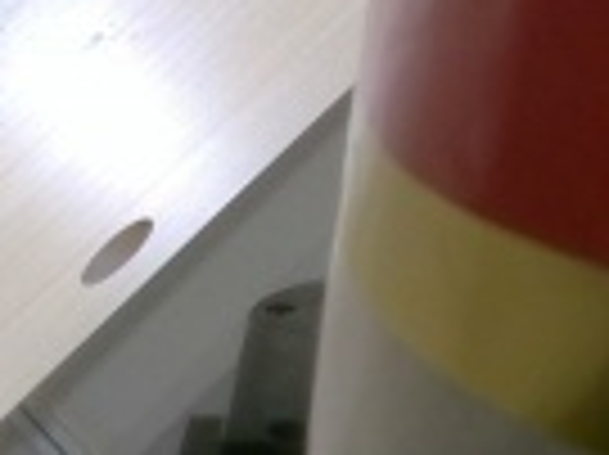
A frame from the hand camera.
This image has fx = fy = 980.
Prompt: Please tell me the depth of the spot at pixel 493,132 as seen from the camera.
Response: around 6.0 centimeters

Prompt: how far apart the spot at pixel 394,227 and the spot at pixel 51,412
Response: around 163.1 centimeters

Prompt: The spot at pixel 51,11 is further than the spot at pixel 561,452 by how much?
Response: around 28.0 centimeters

